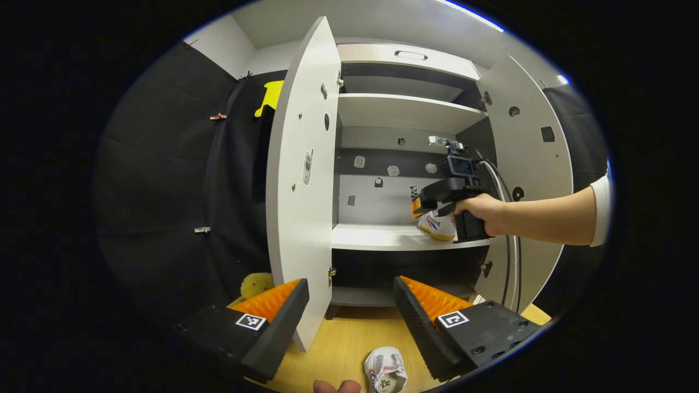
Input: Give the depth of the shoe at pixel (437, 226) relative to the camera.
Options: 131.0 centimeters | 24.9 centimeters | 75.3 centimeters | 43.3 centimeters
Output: 43.3 centimeters
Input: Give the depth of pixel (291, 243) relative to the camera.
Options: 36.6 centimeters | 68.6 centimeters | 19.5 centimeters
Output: 19.5 centimeters
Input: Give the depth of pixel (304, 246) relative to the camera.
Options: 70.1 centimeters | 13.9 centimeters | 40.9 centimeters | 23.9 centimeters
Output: 23.9 centimeters
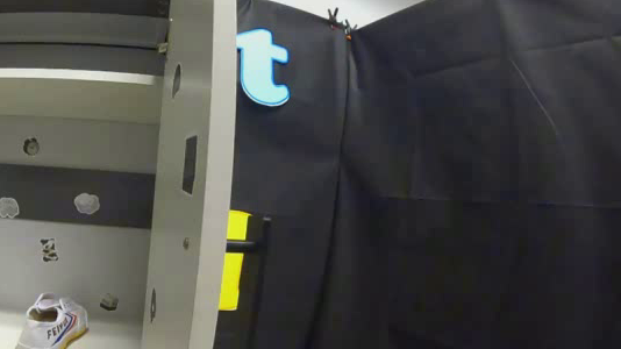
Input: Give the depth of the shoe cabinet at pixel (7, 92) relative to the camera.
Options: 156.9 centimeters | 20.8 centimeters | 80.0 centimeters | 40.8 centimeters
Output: 40.8 centimeters
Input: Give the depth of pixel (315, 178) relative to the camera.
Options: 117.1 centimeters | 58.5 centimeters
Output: 117.1 centimeters
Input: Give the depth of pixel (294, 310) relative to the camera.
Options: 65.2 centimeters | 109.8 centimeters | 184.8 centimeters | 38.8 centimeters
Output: 109.8 centimeters
